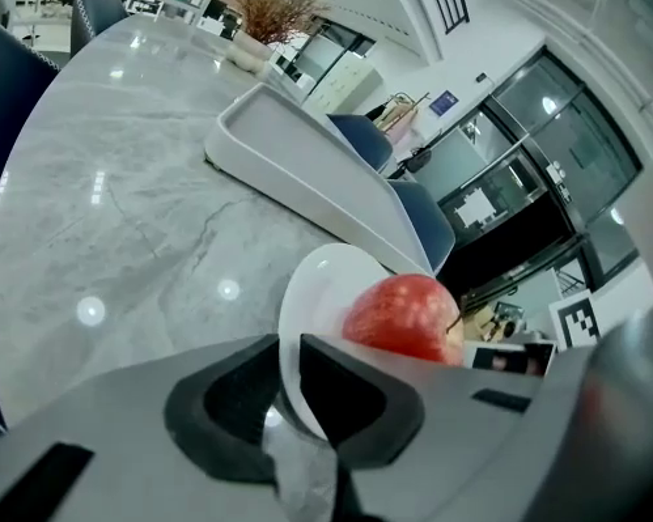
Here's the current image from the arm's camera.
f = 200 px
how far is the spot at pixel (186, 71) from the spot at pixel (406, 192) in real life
Around 76.9 cm, point to point.

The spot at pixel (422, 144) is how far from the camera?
Depth: 288.3 cm.

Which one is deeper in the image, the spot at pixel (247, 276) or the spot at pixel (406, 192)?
It's the spot at pixel (406, 192).

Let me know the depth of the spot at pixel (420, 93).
Roughly 268.4 cm.

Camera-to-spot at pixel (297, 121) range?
I'd say 30.7 cm.

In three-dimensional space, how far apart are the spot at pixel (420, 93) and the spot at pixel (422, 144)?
I get 98.0 cm.

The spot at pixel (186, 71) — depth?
The depth is 17.5 cm.

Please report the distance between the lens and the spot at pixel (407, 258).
I'd estimate 27.6 cm.

